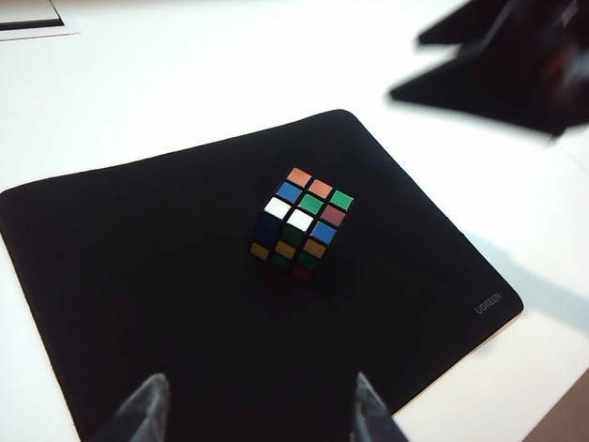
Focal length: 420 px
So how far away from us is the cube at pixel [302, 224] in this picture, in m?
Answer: 0.312m.
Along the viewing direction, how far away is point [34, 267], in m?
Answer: 0.303m.
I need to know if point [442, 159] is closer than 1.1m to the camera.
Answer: Yes.
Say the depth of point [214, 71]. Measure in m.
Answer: 0.487m.
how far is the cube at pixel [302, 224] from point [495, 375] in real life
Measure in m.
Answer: 0.206m.
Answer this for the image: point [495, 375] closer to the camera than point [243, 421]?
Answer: No.
